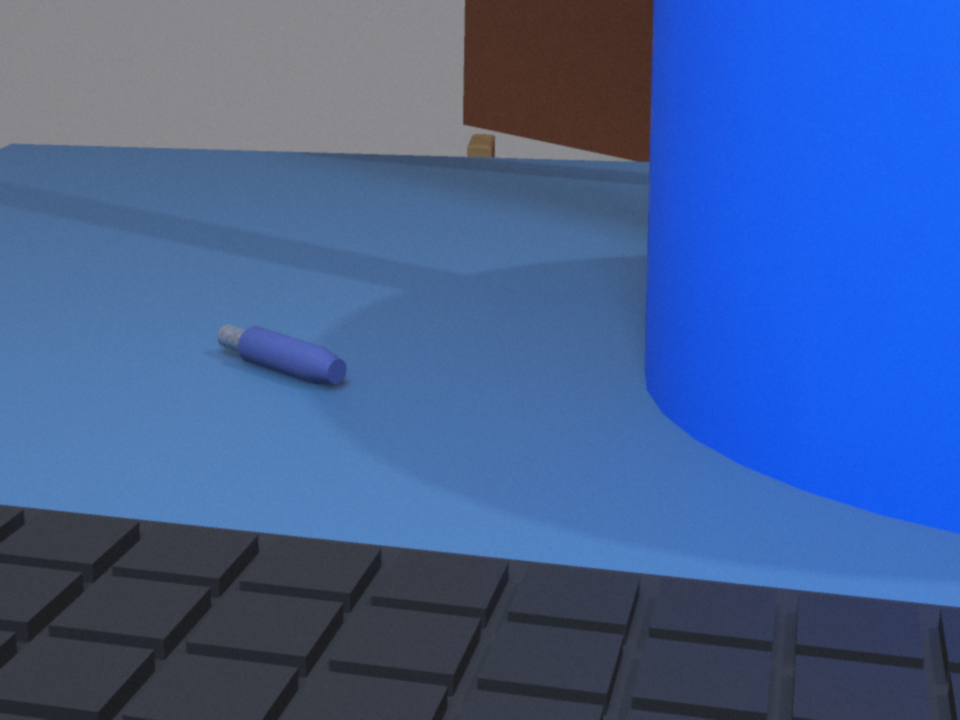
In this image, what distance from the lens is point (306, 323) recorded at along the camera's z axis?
0.408 m

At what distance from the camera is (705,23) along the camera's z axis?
0.304 meters

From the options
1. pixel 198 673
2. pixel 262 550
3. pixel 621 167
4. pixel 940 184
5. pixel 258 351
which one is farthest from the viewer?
pixel 621 167

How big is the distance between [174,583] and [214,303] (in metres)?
0.219

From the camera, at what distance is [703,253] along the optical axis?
31.4 centimetres

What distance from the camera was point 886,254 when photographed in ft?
0.905

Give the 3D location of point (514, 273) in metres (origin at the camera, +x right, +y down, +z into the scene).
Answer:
(0.010, -0.026, 0.467)

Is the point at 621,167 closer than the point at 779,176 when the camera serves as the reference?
No

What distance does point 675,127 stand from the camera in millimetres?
322

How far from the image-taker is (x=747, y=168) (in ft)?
0.974

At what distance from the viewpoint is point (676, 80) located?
1.049ft

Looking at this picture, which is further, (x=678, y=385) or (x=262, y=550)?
(x=678, y=385)

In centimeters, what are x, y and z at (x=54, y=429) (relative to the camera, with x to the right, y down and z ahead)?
(-8.9, 1.5, 32.5)

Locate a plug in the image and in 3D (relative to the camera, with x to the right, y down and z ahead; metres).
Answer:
[284, 354], at (-0.045, -0.001, 0.358)

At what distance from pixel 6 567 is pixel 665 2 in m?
0.183

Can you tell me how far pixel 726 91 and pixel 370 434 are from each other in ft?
0.331

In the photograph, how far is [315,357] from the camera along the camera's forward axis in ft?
1.158

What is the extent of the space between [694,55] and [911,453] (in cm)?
9.0
